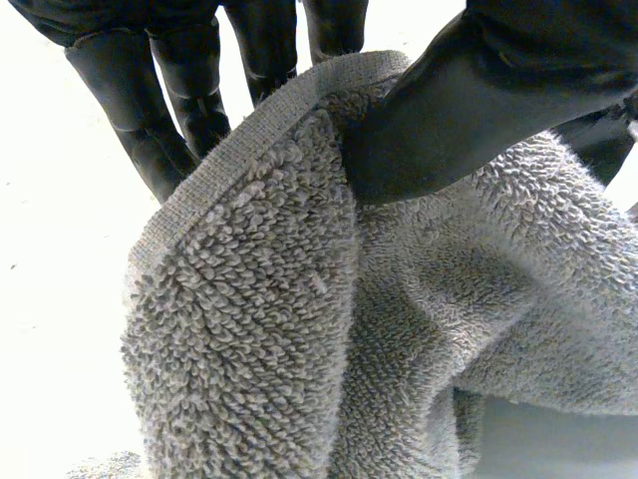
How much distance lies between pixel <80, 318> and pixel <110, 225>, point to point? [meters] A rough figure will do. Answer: About 0.16m.
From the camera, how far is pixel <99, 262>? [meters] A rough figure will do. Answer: About 0.65m.
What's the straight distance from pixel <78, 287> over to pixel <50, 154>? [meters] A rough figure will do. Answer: About 0.21m.
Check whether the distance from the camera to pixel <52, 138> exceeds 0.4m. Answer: Yes.
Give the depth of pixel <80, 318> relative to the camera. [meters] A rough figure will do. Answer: About 0.59m.
